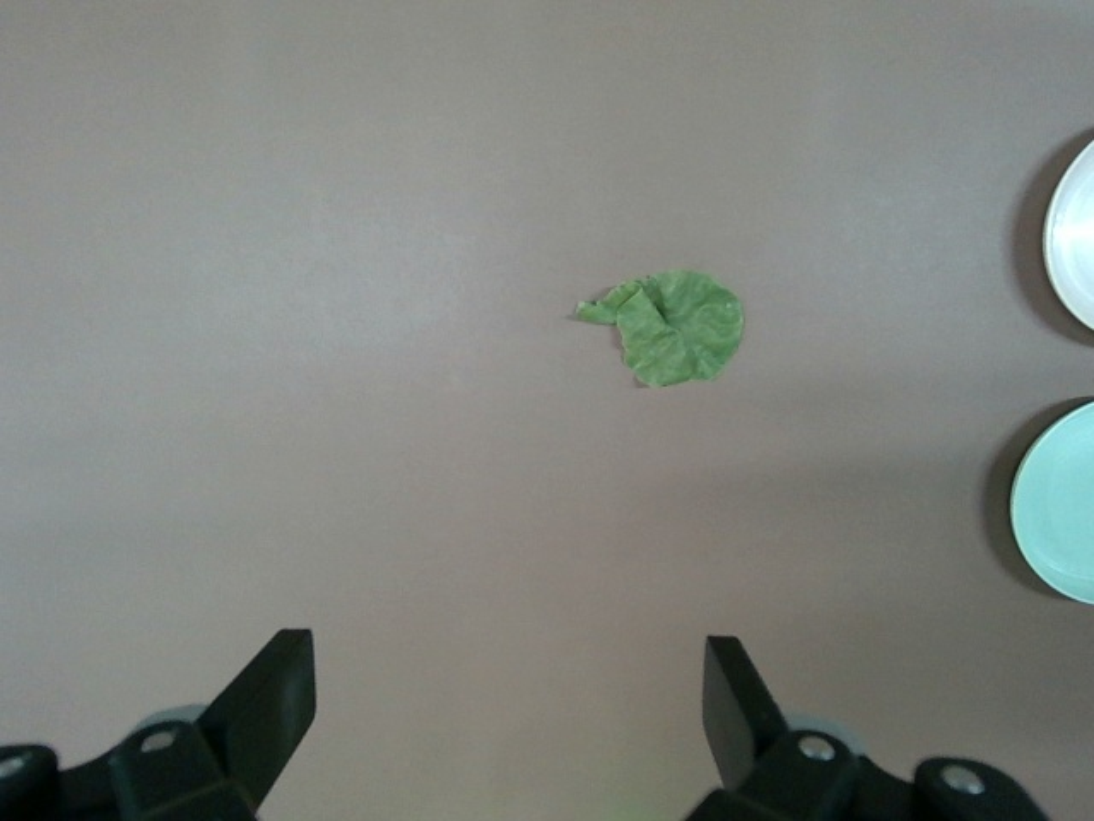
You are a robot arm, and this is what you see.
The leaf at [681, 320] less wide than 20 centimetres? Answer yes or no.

Yes.

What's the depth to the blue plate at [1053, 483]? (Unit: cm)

60.9

